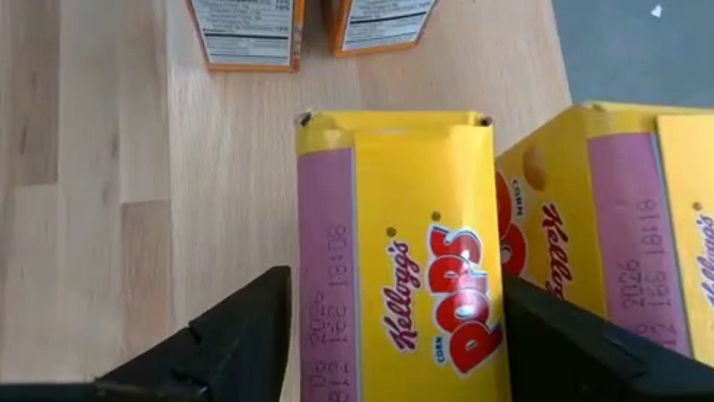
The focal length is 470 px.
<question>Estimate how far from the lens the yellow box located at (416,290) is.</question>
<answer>I'd estimate 8.5 centimetres.</answer>
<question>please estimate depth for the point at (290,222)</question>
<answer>That's 20.9 centimetres.</answer>
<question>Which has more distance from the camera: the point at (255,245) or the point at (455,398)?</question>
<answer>The point at (255,245) sits farther back.</answer>
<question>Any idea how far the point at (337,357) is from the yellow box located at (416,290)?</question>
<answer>They're about 1.9 centimetres apart.</answer>
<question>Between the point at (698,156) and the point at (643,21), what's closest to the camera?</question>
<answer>The closer one is the point at (698,156).</answer>
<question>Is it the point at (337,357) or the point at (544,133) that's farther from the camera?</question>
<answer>I think the point at (544,133).</answer>
